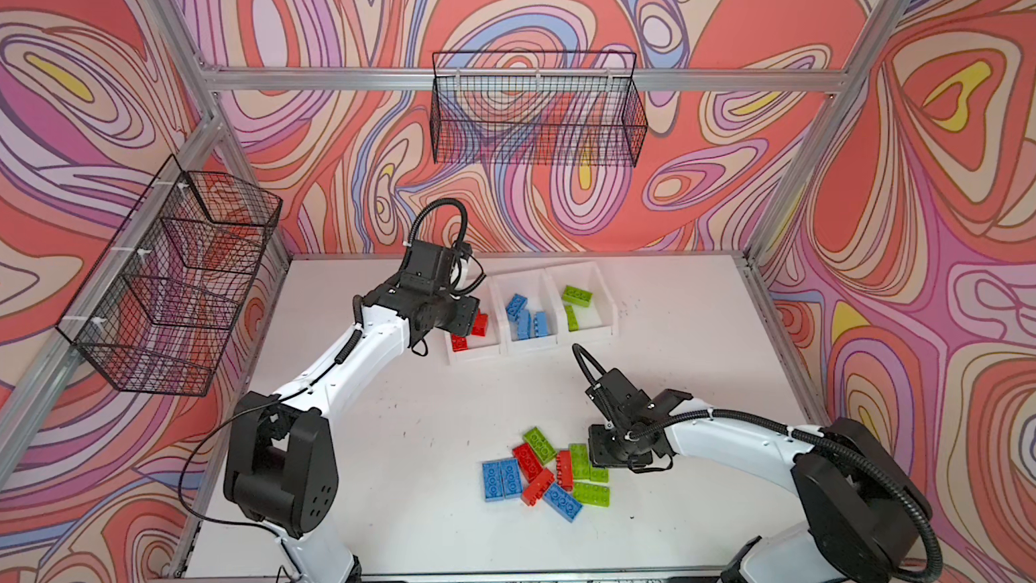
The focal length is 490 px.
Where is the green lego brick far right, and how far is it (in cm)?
(572, 295), 113.0 cm
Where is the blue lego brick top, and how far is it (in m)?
(515, 303), 1.106 m
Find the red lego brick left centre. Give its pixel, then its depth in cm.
(481, 321), 109.4 cm
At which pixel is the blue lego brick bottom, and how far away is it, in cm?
(562, 501), 83.8 cm
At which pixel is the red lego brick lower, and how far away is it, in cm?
(531, 494), 83.9 cm
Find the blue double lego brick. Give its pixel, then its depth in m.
(503, 479), 0.891 m
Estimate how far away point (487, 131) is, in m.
1.046
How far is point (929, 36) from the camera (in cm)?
77.2
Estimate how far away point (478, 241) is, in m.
1.265
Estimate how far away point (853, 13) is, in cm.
85.8
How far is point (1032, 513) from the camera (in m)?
0.619
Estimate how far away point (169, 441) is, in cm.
84.2
